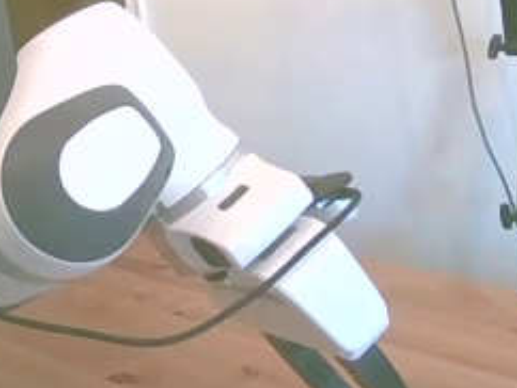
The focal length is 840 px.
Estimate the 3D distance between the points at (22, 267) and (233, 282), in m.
0.172
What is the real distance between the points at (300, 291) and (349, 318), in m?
0.032
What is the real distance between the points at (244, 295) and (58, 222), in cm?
18.0
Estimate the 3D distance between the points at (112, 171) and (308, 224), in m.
0.119
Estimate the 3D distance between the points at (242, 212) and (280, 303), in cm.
6.8
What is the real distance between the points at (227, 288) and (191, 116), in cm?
14.4
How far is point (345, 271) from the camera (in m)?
0.471
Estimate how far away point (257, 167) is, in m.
0.520
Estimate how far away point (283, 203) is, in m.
0.477
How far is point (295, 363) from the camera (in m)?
0.608
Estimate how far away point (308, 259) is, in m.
0.469
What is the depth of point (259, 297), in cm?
53.6
